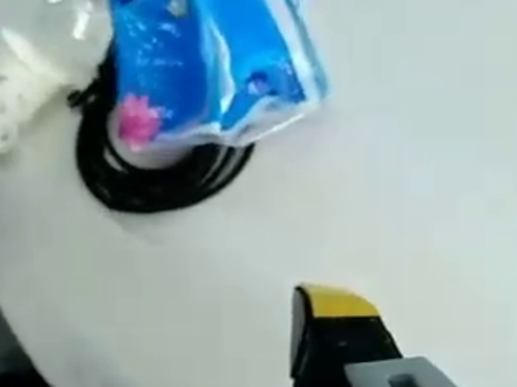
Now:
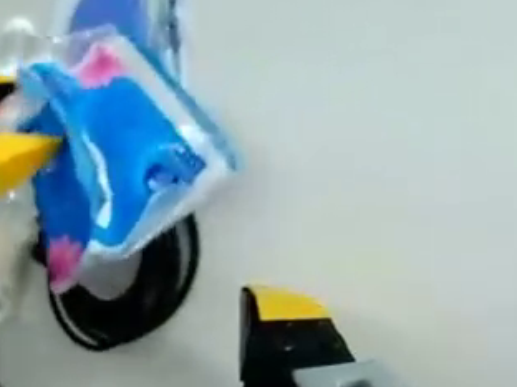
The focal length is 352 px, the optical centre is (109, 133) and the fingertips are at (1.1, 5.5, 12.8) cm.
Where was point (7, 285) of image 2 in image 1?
[24, 118]
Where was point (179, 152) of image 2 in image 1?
[287, 73]
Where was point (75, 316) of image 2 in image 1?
[93, 169]
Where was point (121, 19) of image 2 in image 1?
out of view
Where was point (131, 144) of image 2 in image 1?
[244, 44]
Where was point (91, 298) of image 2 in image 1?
[119, 159]
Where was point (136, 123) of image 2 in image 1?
[254, 28]
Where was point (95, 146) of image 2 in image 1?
[217, 29]
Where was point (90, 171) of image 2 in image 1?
[212, 51]
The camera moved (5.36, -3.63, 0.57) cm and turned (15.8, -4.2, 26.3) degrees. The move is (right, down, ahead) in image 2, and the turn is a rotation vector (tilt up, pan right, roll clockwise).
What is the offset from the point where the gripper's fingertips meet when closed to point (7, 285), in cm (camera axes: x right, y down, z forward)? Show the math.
In image 1: (24, 118)
Lens distortion: too large to triangulate
Depth ≈ 24.5 cm
Right of the camera ≈ -7.9 cm
Down from the camera ≈ 11.8 cm
Offset = (right, down, depth) − fingertips = (-7.9, 11.8, 24.5) − (1.1, 5.5, 12.8) = (-9.0, 6.3, 11.7) cm
Between the fingers? no
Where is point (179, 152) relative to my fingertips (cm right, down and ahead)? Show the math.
In image 1: (287, 73)
Lens distortion: too large to triangulate
Depth ≈ 14.8 cm
Right of the camera = (x − centre x) × depth / focal length = (179 − 109) × 14.8 / 352 = 2.9 cm
Down from the camera = (y − centre y) × depth / focal length = (152 − 133) × 14.8 / 352 = 0.8 cm
Offset = (right, down, depth) − fingertips = (2.9, 0.8, 14.8) − (1.1, 5.5, 12.8) = (1.8, -4.7, 2.0) cm
Between the fingers? no
